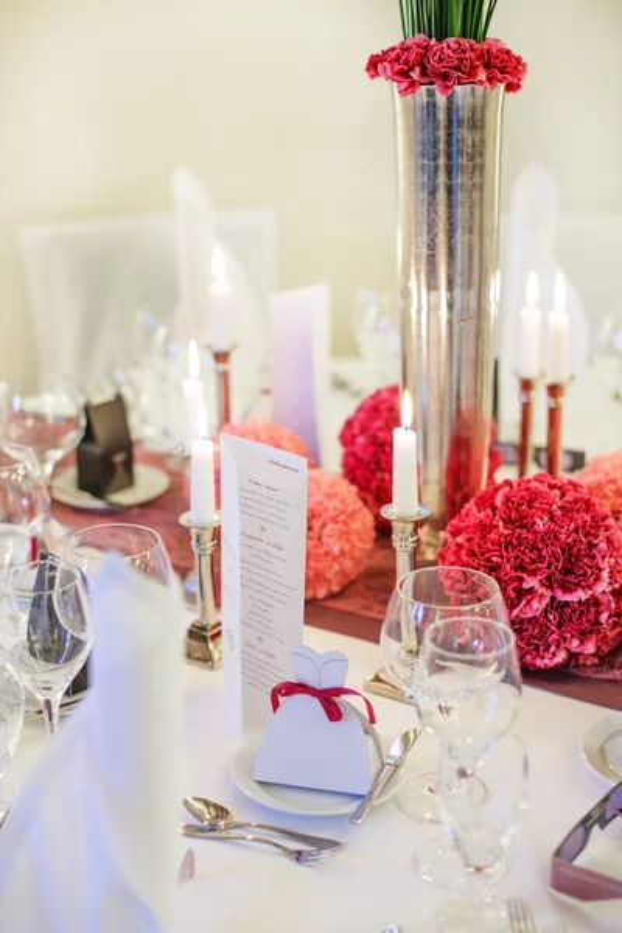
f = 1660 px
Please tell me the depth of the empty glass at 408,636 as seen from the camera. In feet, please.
3.8 ft

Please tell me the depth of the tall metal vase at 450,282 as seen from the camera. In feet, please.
4.7 ft

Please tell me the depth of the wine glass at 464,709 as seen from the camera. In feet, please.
3.5 ft

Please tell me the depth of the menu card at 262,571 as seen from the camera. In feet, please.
4.0 ft

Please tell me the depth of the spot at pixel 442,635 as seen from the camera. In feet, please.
3.6 ft

